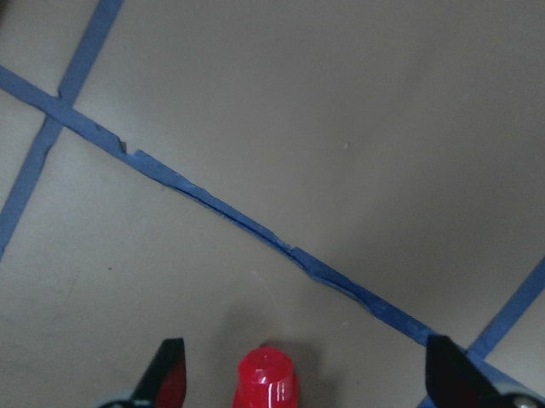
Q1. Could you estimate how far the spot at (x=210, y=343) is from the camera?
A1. 8.2 in

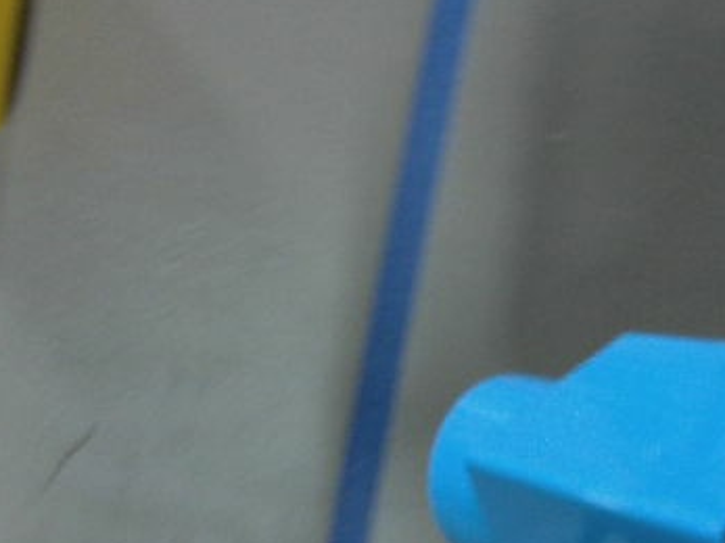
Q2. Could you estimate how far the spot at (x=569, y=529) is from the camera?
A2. 4.2 in

